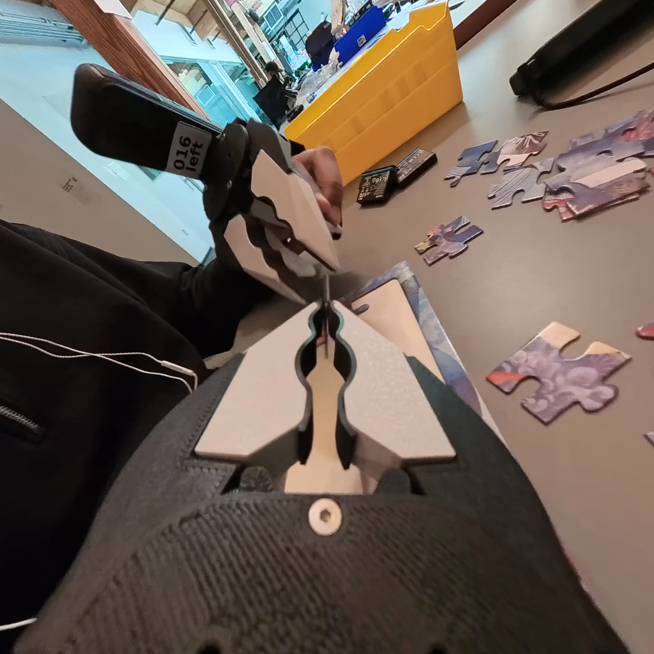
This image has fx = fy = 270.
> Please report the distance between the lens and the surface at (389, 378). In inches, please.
3.4 in
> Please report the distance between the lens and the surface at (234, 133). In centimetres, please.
19.7 cm
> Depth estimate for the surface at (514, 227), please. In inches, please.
7.9 in
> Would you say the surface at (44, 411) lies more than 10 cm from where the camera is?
yes
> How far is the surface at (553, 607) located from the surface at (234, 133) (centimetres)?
25.9 cm
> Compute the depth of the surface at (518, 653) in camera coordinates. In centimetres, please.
3.7 cm
